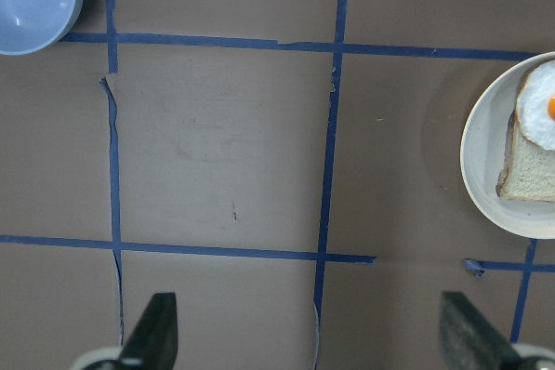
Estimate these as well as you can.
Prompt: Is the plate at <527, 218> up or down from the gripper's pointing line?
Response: Down.

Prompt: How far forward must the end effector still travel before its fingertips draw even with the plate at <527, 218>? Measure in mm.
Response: 317 mm.

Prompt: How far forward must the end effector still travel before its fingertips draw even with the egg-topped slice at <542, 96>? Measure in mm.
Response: 283 mm.

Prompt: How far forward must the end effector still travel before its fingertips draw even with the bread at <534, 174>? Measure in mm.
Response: 301 mm.

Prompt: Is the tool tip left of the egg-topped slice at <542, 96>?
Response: Yes.

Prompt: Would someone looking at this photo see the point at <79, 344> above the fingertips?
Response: No.

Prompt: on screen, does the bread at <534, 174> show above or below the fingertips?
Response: Above.

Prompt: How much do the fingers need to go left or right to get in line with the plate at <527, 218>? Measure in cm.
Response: 27.6 cm right.

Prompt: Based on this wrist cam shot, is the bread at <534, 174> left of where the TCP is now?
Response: No.

